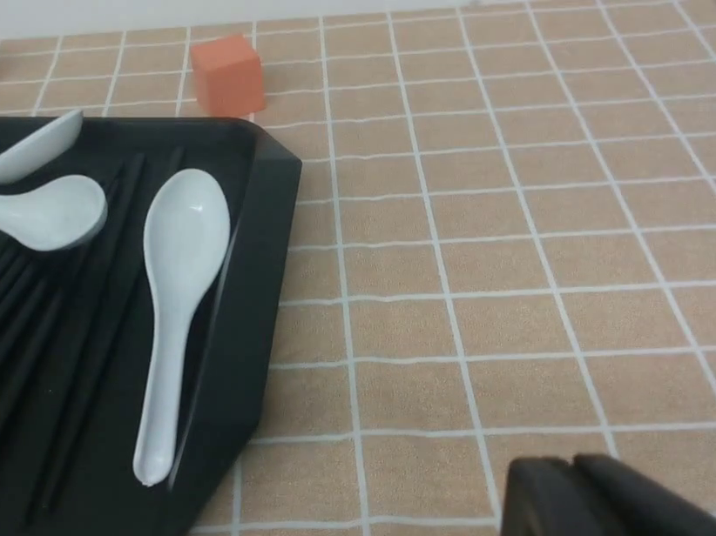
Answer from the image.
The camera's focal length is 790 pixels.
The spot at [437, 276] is 0.0 cm above the table.
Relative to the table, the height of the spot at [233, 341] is 2.4 cm.
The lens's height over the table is 25.2 cm.
